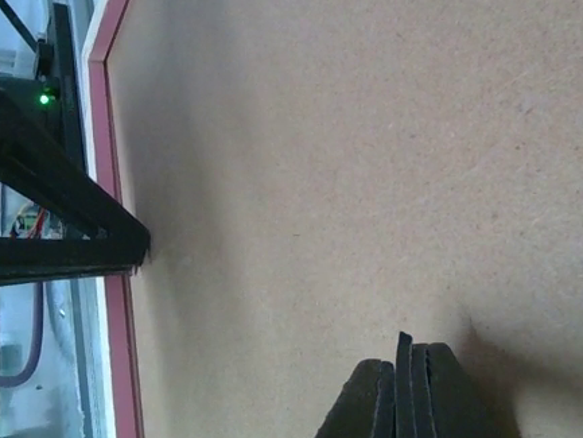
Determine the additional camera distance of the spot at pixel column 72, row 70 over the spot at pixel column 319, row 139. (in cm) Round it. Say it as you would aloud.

twenty-nine centimetres

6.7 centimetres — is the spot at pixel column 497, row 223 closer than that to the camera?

no

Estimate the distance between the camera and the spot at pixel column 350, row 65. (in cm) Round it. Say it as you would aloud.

thirteen centimetres

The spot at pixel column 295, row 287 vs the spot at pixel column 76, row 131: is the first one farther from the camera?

no

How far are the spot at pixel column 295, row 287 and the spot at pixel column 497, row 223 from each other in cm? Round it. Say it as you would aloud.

seven centimetres

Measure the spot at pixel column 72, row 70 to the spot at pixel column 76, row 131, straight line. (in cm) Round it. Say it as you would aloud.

six centimetres

